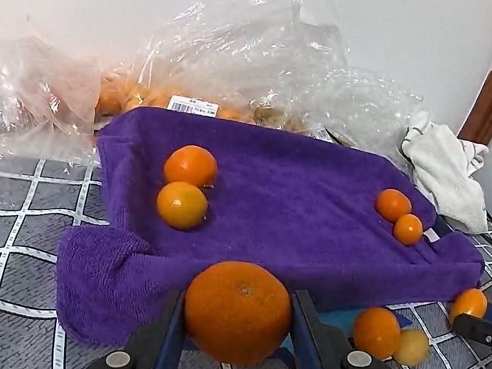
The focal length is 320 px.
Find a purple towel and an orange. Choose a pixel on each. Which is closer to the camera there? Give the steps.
Purple towel: pixel (290, 201), depth: about 30.2 cm
Orange: pixel (238, 312), depth: about 10.1 cm
Depths: 10.1 < 30.2
Closer: orange
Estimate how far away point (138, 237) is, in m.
0.158
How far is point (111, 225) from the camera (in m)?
0.173
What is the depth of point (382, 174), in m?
0.391
